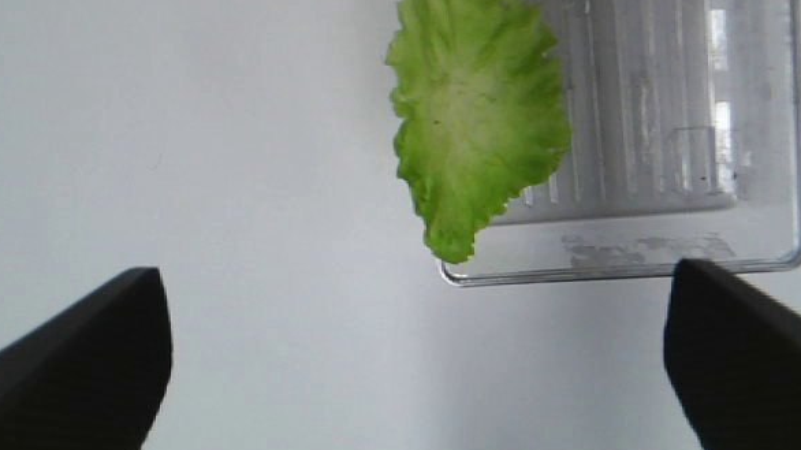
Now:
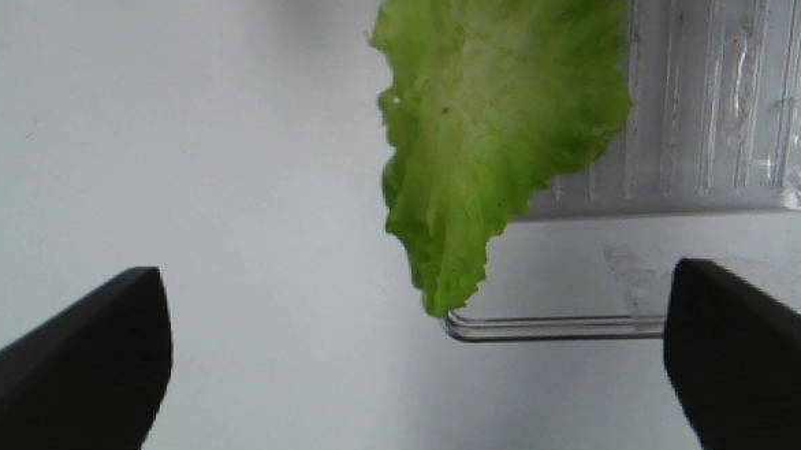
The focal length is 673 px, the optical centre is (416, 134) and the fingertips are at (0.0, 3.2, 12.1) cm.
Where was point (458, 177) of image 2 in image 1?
[449, 172]
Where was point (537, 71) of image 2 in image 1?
[503, 108]
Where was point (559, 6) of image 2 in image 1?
[514, 64]
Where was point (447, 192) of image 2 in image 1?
[440, 175]
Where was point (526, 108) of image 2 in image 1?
[498, 135]
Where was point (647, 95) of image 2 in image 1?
[583, 126]
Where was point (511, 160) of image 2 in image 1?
[490, 172]
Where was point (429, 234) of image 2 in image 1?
[426, 189]
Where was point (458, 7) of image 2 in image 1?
[444, 60]
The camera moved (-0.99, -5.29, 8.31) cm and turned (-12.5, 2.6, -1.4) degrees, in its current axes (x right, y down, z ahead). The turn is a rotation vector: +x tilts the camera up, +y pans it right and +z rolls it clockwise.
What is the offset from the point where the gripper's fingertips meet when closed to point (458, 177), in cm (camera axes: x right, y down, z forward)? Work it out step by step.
Same point in image 1: (449, 172)
Lens distortion: small
Without the rotation = (449, 172) rotated by (12.5, -2.6, 1.4) degrees = (419, 25)
Shift in y = 25 − 177 = -152 px
Pixels from centre = 25 − 134 = -109 px
Depth = (focal length × move down − pixels from centre × move ahead) ÷ shift = (673 × (-5.29) − (-109) × 8.31) ÷ (-152) = (-3560.17 − (-905.79)) ÷ (-152) = -2654.38 ÷ (-152) = 17.5 cm
Right of the camera = (x − centre x) × depth ÷ focal length = (458 − 416) × 17.5 ÷ 673 = 1.1 cm
Down from the camera = (y − centre y) × depth ÷ focal length = (177 − 134) × 17.5 ÷ 673 = 1.1 cm
From the fingertips = (right, down, depth) − fingertips = (1.1, 1.1, 17.5) − (0.0, 3.2, 12.1) = (1.1, -2.1, 5.4) cm
Is that point where the fingertips would close? no
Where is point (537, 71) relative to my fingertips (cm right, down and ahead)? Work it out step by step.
Same point in image 1: (503, 108)
Lens distortion: small
Without the rotation = (503, 108) rotated by (12.5, -2.6, 1.4) degrees = (477, -40)
Shift in y = -40 − 71 = -111 px
Pixels from centre = -40 − 134 = -174 px
Depth = (focal length × move down − pixels from centre × move ahead) ÷ shift = (673 × (-5.29) − (-174) × 8.31) ÷ (-111) = (-3560.17 − (-1445.94)) ÷ (-111) = -2114.23 ÷ (-111) = 19.0 cm
Right of the camera = (x − centre x) × depth ÷ focal length = (537 − 416) × 19.0 ÷ 673 = 3.4 cm
Down from the camera = (y − centre y) × depth ÷ focal length = (71 − 134) × 19.0 ÷ 673 = -1.8 cm
From the fingertips = (right, down, depth) − fingertips = (3.4, -1.8, 19.0) − (0.0, 3.2, 12.1) = (3.4, -5.0, 6.9) cm
Is that point where the fingertips would close? no
